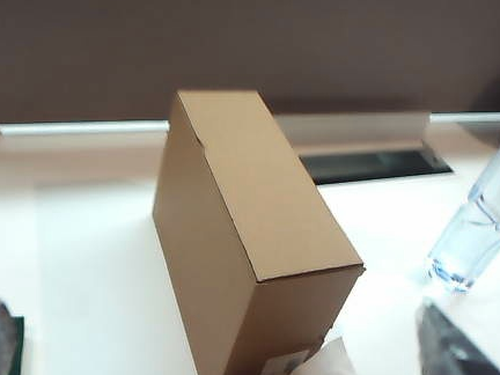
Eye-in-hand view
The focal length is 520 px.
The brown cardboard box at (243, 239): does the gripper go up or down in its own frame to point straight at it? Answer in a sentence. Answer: To aim directly at the brown cardboard box at (243, 239), the end effector must shift, in its own frame, down.
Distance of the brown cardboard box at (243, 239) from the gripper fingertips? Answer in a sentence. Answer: The distance separating the brown cardboard box at (243, 239) from the fingertips is 298 millimeters.
